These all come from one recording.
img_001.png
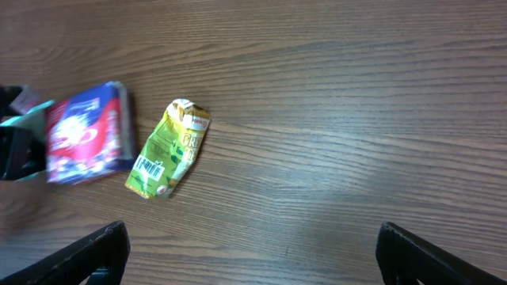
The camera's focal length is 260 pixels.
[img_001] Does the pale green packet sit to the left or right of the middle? left
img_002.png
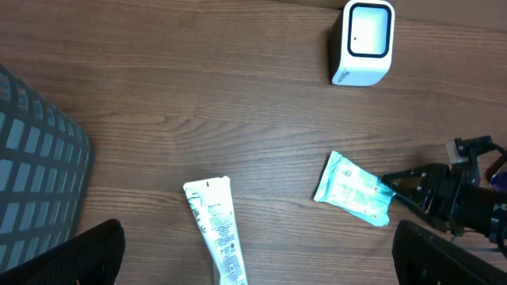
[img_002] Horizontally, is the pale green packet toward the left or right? right
